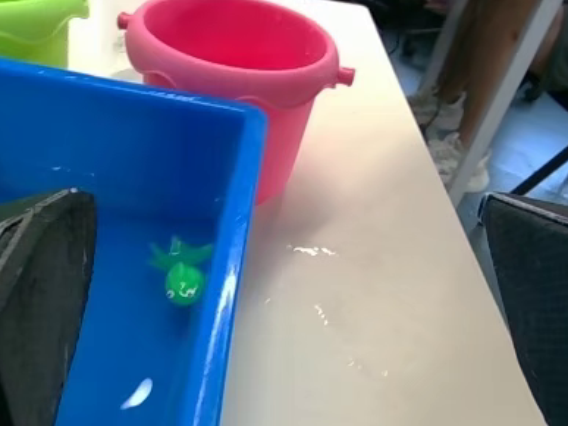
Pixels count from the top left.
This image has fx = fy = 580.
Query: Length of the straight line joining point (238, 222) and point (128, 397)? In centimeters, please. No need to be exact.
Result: 8
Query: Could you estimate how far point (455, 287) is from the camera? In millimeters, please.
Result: 329
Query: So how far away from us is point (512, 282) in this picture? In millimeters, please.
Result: 92
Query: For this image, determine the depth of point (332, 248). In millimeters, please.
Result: 335
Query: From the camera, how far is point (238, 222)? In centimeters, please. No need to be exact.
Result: 22
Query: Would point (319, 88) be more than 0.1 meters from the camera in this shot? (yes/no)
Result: Yes.
